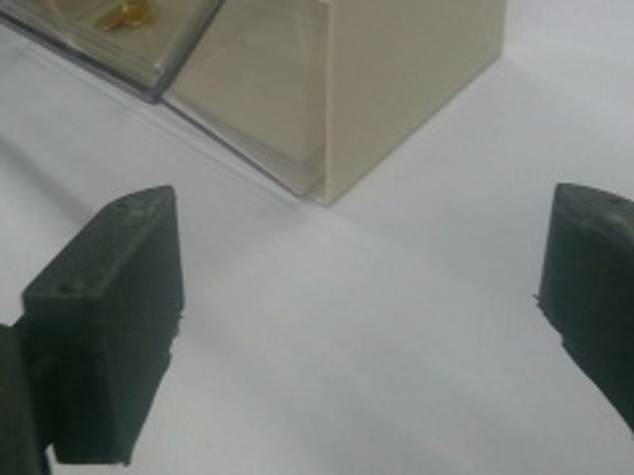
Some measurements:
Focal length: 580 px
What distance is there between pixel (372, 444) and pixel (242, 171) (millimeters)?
129 mm or so.
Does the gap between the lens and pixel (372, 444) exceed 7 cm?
yes
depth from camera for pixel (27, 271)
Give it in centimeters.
22.7 cm from the camera.
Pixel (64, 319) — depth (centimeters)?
Close to 7.1 cm.
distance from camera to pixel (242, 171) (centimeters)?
Looks like 24.5 cm.
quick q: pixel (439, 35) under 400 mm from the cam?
yes
